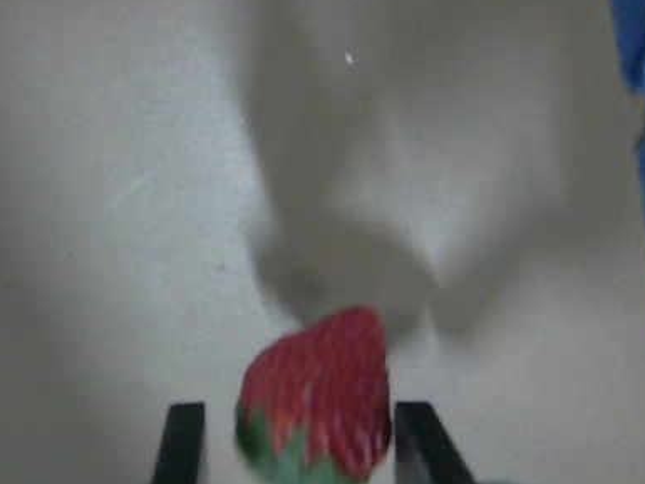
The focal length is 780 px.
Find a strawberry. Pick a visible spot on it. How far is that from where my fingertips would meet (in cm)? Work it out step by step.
Where the fingertips would meet: pixel (299, 450), depth ≈ 16.0 cm
Strawberry: pixel (314, 402), depth ≈ 14.2 cm
Forward = object depth - fingertip depth = 14.2 - 16.0 = -1.8 cm
Right of the fingertips ≈ 0.1 cm
Down from the fingertips ≈ -1.5 cm
Distance = sqrt(forward^2 + right^2 + down^2) = sqrt((-1.8)^2 + 0.1^2 + (-1.5)^2) = 2.3 cm
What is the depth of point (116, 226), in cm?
17.6
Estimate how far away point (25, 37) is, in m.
0.161
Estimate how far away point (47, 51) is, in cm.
16.2
